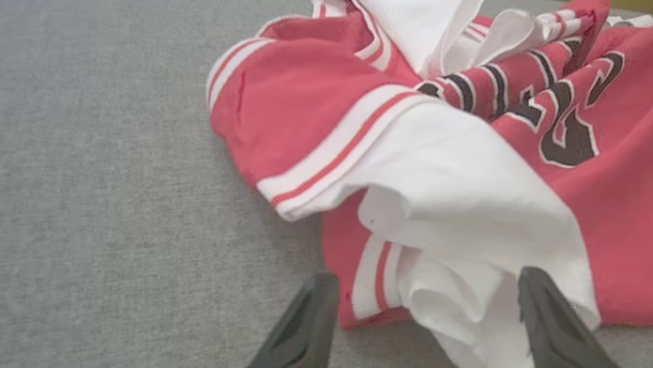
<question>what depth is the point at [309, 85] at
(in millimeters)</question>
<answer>roughly 179 millimeters</answer>
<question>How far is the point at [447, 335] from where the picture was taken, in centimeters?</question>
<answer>roughly 11.8 centimeters</answer>
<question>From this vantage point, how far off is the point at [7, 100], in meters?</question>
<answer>roughly 0.228 meters</answer>
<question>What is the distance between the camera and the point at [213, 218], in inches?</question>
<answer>roughly 7.3 inches</answer>
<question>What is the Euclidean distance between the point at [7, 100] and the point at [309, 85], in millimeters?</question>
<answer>roughly 137 millimeters</answer>
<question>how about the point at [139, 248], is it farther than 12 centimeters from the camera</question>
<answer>yes</answer>
